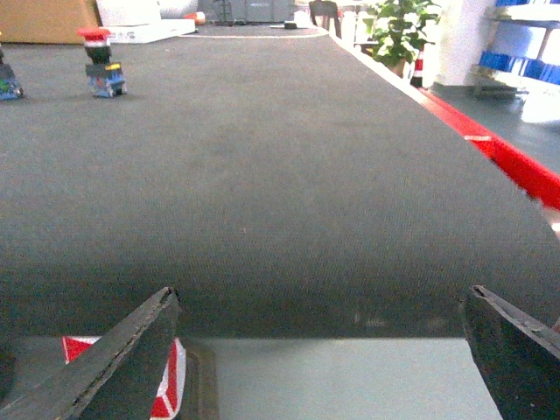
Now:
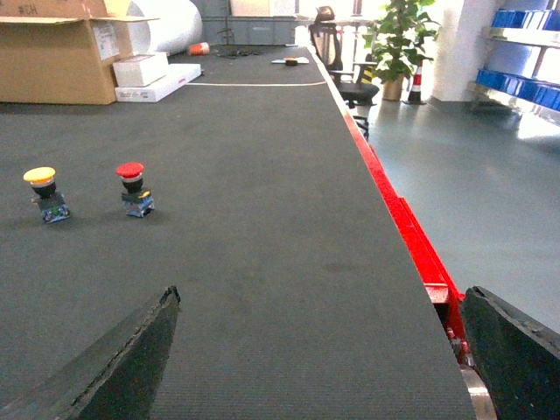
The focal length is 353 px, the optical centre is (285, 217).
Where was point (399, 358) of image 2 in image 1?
[440, 185]
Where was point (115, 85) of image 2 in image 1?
[99, 23]
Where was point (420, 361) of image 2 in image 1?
[470, 188]
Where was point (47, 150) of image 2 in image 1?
[13, 65]
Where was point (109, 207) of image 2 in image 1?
[73, 92]
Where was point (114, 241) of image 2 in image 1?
[72, 110]
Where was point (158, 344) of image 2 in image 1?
on the gripper
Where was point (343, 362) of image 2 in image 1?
[363, 188]
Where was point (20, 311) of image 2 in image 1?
out of view
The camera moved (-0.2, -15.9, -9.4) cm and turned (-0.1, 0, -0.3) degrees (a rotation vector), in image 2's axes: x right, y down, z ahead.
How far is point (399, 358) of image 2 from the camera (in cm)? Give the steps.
Same point in image 1: (440, 185)
Lens distortion: small
Corrected for the turn = (440, 185) rotated by (0.1, 0, 0.3) degrees = (440, 185)
Shift in y = 185 - 358 = -173 px
Pixels from centre = 185 - 217 = -32 px
Depth = (focal length × move down - pixels from centre × move ahead) / shift = (353 × (-15.9) - (-32) × (-9.4)) / (-173) = (-5612.7 - 300.8) / (-173) = -5913.5 / (-173) = 34.2 cm
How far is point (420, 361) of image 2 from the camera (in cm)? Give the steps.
Same point in image 1: (470, 188)
Lens distortion: small
Corrected for the turn = (470, 188) rotated by (0.1, 0, 0.3) degrees = (470, 188)
Shift in y = 188 - 361 = -173 px
Pixels from centre = 188 - 217 = -29 px
Depth = (focal length × move down - pixels from centre × move ahead) / shift = (353 × (-15.9) - (-29) × (-9.4)) / (-173) = (-5612.7 - 272.6) / (-173) = -5885.3 / (-173) = 34.0 cm
